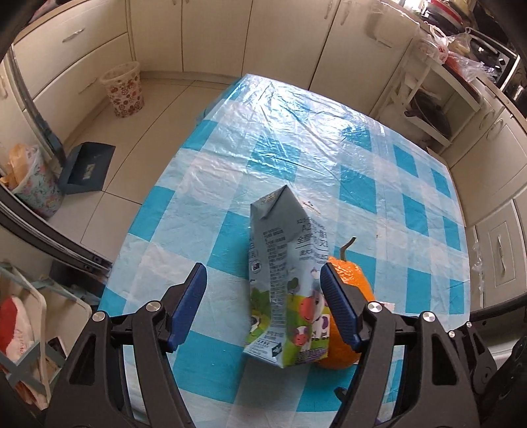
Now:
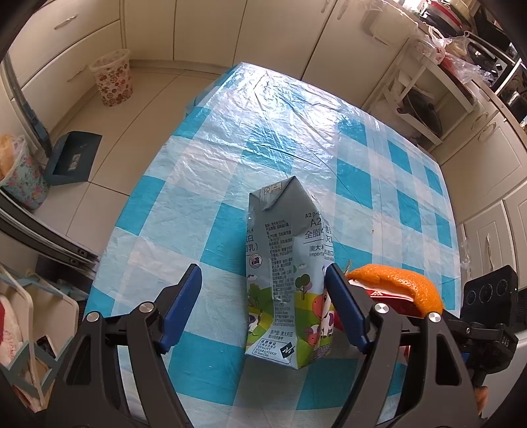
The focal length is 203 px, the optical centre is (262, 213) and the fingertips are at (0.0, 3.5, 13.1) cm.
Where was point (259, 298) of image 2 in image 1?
[259, 300]
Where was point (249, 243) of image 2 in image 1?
[251, 250]
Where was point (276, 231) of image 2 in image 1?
[273, 238]
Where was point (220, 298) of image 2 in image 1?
[224, 299]
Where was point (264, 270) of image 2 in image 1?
[263, 275]
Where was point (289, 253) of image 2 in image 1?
[284, 258]
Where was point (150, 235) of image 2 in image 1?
[160, 241]
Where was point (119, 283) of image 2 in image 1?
[130, 285]
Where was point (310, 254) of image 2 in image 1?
[300, 258]
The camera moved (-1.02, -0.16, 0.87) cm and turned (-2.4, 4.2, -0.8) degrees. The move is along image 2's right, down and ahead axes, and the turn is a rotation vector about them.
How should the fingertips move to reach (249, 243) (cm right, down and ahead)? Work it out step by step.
Same point in image 1: (251, 250)
Lens distortion: small
With the camera's turn undone = (251, 250) rotated by (2.4, -4.2, 0.8) degrees = (236, 241)
Disparity in x = 236 - 249 = -13 px
Pixels from centre = 236 - 262 = -26 px
Depth = (focal length * move right - pixels from centre * move ahead) / disparity = (203 * (-1.02) - (-26) * 0.87) / (-13) = (-207.06 - (-22.62)) / (-13) = -184.44 / (-13) = 14.2 cm
Right of the camera = (x - centre x) * depth / focal length = (249 - 262) * 14.2 / 203 = -0.9 cm
Down from the camera = (y - centre y) * depth / focal length = (243 - 213) * 14.2 / 203 = 2.1 cm
Offset = (right, down, depth) - fingertips = (-0.9, 2.1, 14.2) - (0.0, 3.5, 13.1) = (-0.9, -1.4, 1.1) cm
Between the fingers? maybe
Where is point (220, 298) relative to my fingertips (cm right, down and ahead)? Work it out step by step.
Same point in image 1: (224, 299)
Lens distortion: small
With the camera's turn undone = (224, 299) rotated by (2.4, -4.2, 0.8) degrees = (208, 290)
Disparity in x = 208 - 220 = -12 px
Pixels from centre = 208 - 262 = -54 px
Depth = (focal length * move right - pixels from centre * move ahead) / disparity = (203 * (-1.02) - (-54) * 0.87) / (-12) = (-207.06 - (-46.98)) / (-12) = -160.08 / (-12) = 13.3 cm
Right of the camera ≈ -3.0 cm
Down from the camera ≈ 6.0 cm
Offset = (right, down, depth) - fingertips = (-3.0, 6.0, 13.3) - (0.0, 3.5, 13.1) = (-3.0, 2.5, 0.2) cm
Between the fingers? no
